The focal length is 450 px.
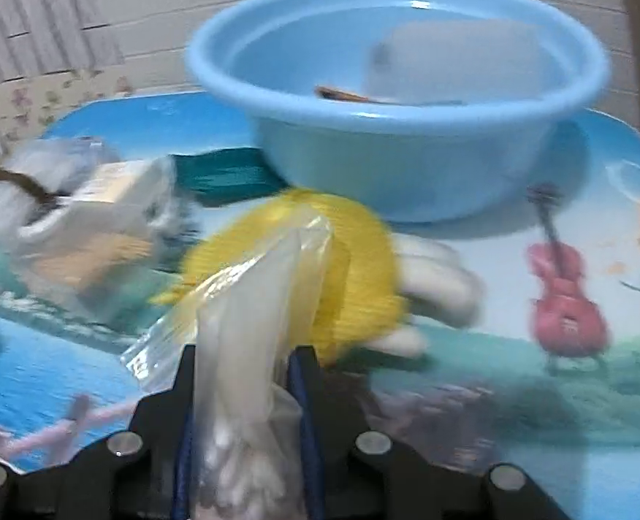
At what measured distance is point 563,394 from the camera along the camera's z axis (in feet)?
0.58

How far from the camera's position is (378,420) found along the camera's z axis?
0.18 metres

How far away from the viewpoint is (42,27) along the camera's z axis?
0.72m

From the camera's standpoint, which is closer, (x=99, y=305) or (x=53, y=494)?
(x=53, y=494)

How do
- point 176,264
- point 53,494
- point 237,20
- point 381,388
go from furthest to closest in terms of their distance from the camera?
point 237,20 → point 176,264 → point 381,388 → point 53,494

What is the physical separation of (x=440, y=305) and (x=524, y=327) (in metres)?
0.05

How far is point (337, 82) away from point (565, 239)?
21.4 cm

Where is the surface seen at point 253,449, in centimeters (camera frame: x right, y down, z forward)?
(-1.2, 3.6, 7.9)

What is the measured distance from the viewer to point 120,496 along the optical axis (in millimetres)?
63

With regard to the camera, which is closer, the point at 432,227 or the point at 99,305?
the point at 99,305

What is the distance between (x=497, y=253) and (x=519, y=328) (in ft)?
0.16

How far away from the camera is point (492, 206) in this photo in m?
0.26

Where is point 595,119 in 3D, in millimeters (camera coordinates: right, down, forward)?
(246, -116, 325)

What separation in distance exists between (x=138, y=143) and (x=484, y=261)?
11.35 inches

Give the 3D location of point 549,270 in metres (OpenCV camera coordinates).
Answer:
(0.128, 0.007, 0.225)

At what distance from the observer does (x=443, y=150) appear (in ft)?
0.62

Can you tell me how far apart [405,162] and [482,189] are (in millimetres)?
56

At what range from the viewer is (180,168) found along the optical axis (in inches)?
10.92

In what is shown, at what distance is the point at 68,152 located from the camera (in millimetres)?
286

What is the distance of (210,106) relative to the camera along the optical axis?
1.247 ft

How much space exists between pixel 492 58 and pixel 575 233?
0.14 m

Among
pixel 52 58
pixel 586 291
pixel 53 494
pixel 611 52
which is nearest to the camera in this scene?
pixel 53 494
